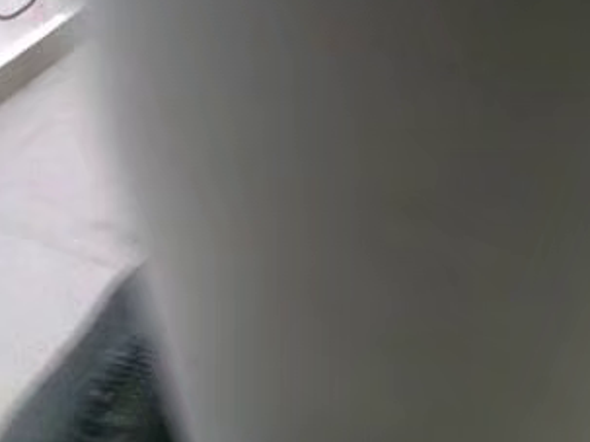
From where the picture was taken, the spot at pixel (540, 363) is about 5 cm away.
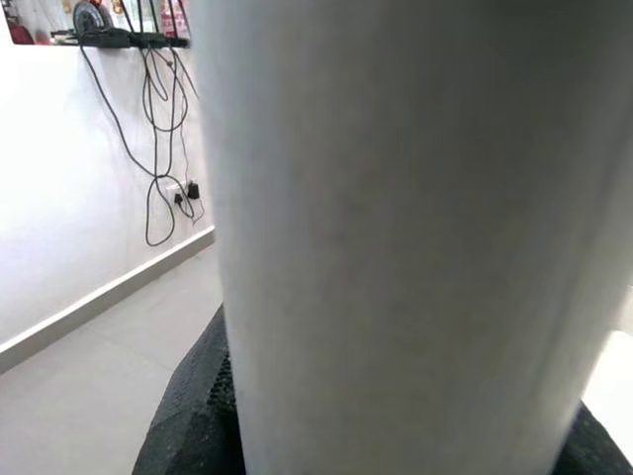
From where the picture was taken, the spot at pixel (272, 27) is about 4 cm away.
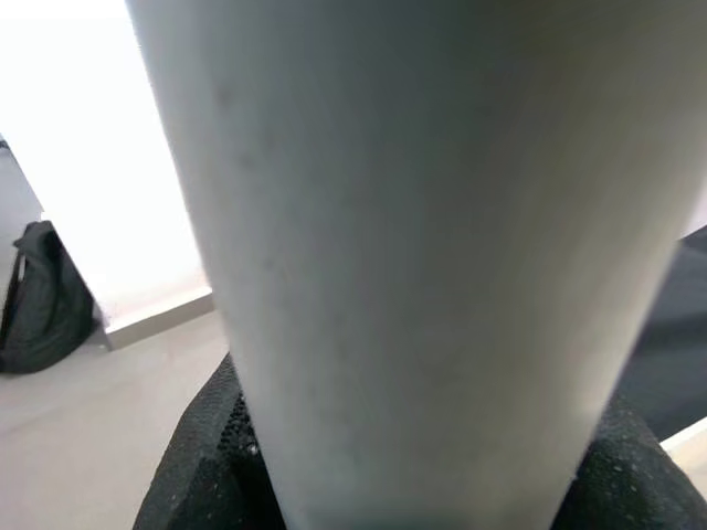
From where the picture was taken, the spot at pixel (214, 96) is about 4 cm away.
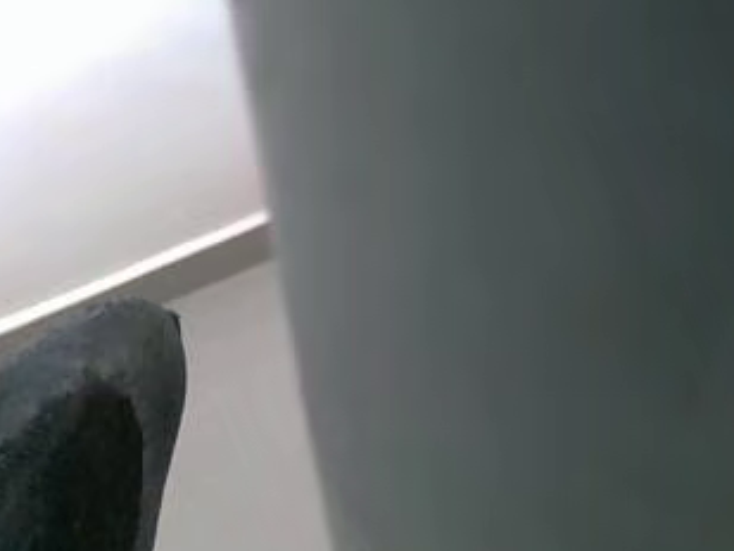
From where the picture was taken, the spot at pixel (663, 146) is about 7 cm away.
